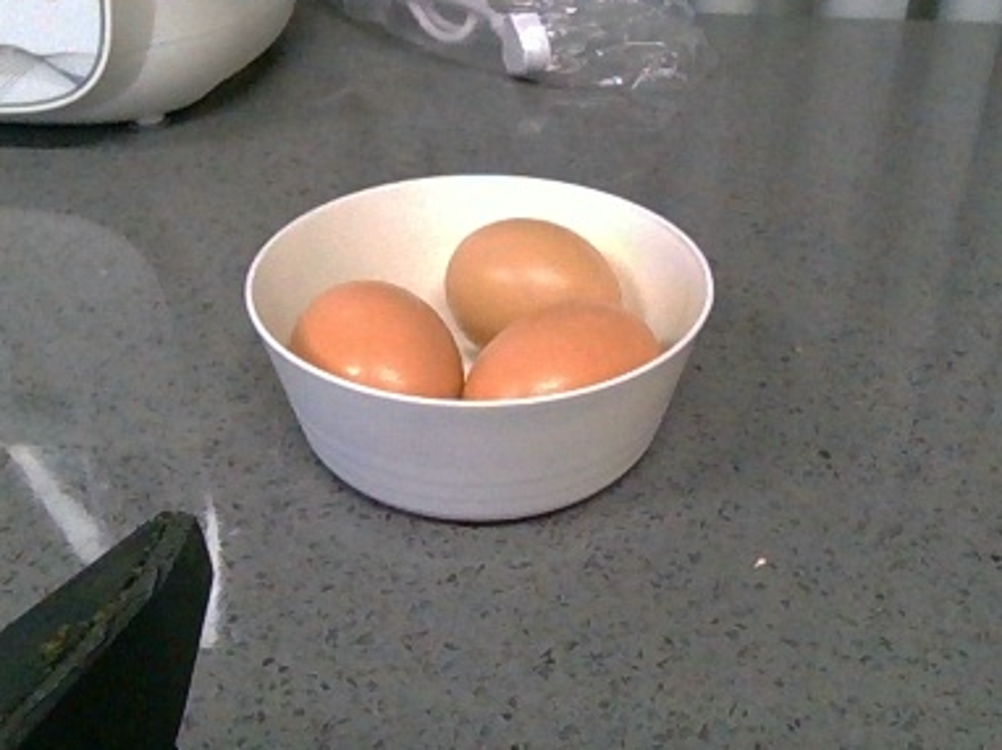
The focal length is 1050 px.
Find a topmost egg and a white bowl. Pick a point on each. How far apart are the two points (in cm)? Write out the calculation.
Topmost egg: at (518, 266), depth ~ 28.8 cm
White bowl: at (436, 457), depth ~ 23.3 cm
Gap across the image ~ 4.8 cm
Depth gap = 28.8 - 23.3 = 5.5 cm
Total distance = sqrt(gap across the image**2 + depth gap**2) = sqrt(4.8**2 + 5.5**2) = 7.3 cm
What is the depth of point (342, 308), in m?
0.26
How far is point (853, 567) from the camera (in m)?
0.24
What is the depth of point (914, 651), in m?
0.22
